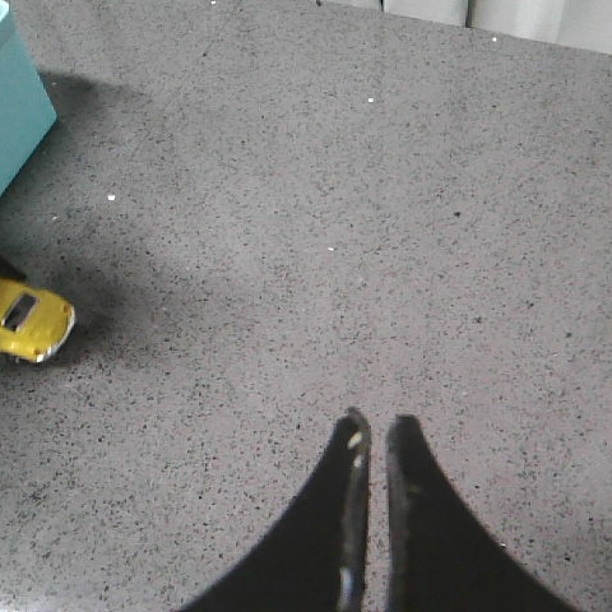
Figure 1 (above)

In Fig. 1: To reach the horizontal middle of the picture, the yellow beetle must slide right.
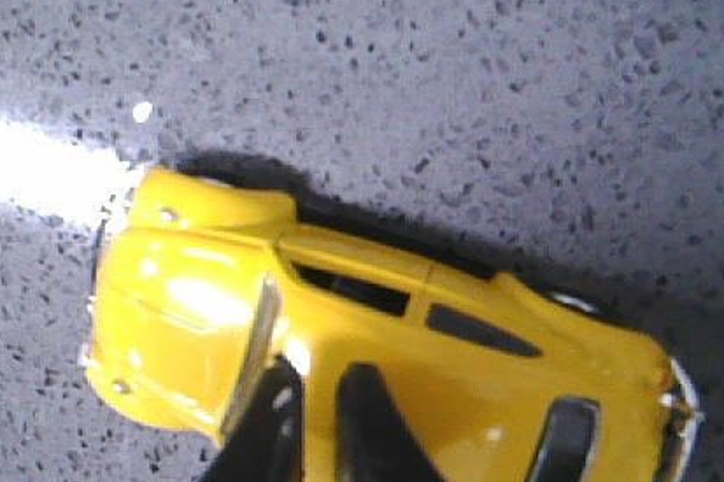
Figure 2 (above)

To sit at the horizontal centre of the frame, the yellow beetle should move left.
